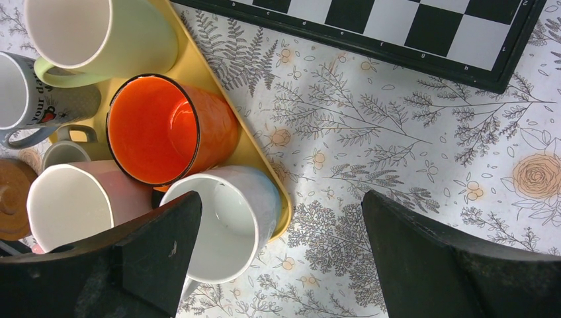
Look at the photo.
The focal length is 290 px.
Operator: Does the white cup near (x=225, y=218) lie closer than 290 mm to the tips of the claw? True or false?
Robot: true
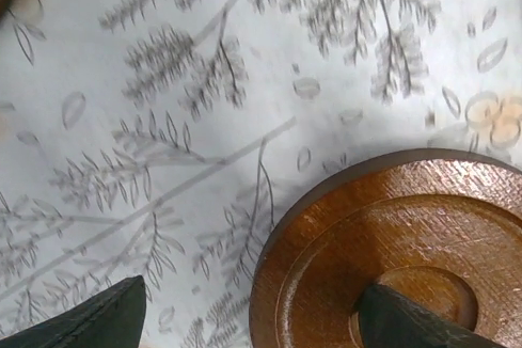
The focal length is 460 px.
Operator: Does the flat round dark-brown wooden coaster near (x=488, y=244) lie closer than 50 mm to the tips of the claw? True or false?
Robot: false
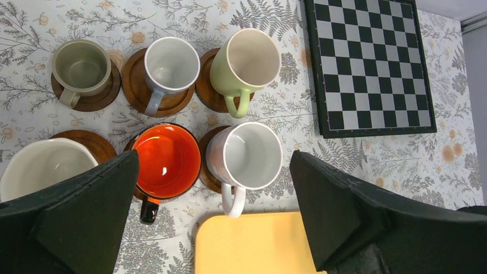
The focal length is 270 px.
Operator: Does the pinkish cup near (x=42, y=167) lie closer than 200 mm to the tips of the claw? True or false?
Robot: false
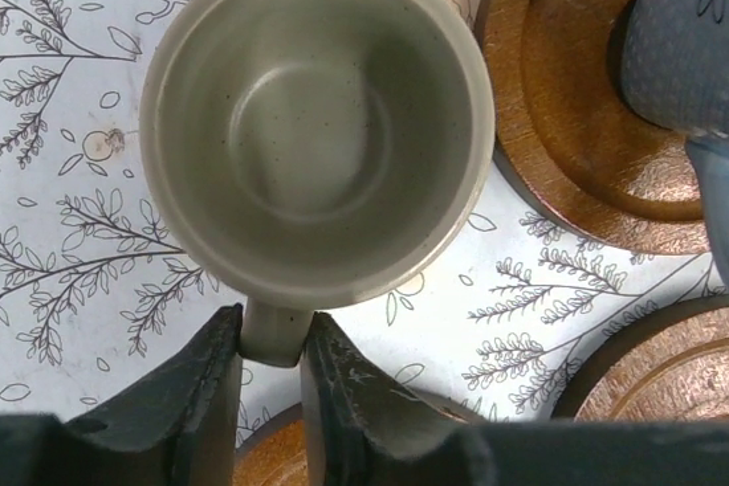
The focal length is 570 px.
Operator: Does the coaster near (x=567, y=102) lie closer than 200 mm to the tips of the claw? True or false?
Robot: true
